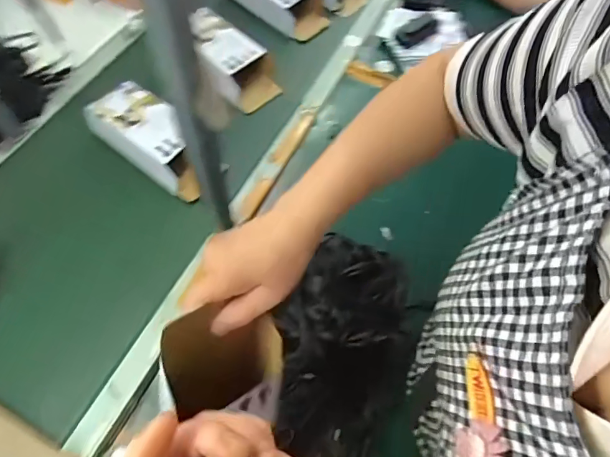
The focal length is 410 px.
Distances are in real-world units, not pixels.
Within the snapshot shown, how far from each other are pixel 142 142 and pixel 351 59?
19.19 inches

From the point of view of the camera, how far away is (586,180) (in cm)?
22.0

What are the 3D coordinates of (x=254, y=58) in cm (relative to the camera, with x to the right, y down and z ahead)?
(-10.1, -34.3, 80.2)

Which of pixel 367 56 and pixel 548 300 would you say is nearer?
pixel 548 300

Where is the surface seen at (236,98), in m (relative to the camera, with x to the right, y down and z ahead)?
(-0.135, -0.258, 0.792)

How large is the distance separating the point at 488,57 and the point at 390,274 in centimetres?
38.9

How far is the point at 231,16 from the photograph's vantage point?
90.8cm

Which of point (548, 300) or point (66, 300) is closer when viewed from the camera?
point (548, 300)

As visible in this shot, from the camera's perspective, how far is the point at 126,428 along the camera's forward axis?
55.5cm

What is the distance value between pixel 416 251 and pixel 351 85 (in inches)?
14.31

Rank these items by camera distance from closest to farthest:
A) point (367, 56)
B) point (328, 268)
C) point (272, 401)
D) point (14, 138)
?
point (272, 401) < point (328, 268) < point (14, 138) < point (367, 56)

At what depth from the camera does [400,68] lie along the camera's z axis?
0.881 metres

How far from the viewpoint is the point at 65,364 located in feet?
2.484

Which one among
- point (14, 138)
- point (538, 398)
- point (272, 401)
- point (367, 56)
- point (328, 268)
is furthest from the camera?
point (367, 56)

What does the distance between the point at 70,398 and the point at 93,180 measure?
400mm

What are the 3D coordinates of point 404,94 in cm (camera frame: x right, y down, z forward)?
(9.1, -12.5, 37.7)

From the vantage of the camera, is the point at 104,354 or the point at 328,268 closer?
the point at 328,268

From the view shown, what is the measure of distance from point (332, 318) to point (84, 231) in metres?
0.507

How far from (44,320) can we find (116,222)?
0.731 feet

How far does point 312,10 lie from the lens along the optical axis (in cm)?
92.4

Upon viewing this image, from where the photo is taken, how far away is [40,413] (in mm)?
717

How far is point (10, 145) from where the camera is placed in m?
0.727

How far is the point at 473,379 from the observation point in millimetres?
261
